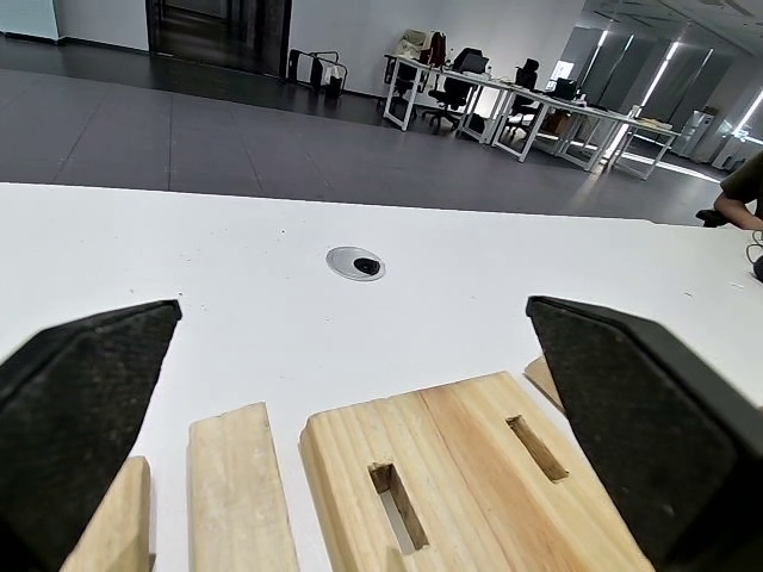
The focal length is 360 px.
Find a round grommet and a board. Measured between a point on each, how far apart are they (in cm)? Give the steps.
Round grommet: pixel (353, 262), depth ~ 36.2 cm
Board: pixel (240, 517), depth ~ 14.1 cm
Gap across the image ~ 12.6 cm
Depth gap = 36.2 - 14.1 = 22.1 cm
Straight-line distance = sqrt(gap across the image**2 + depth gap**2) = sqrt(12.6**2 + 22.1**2) = 25.4 cm
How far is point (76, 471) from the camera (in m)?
0.061
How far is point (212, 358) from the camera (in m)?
0.230
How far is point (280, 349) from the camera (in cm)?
24.9
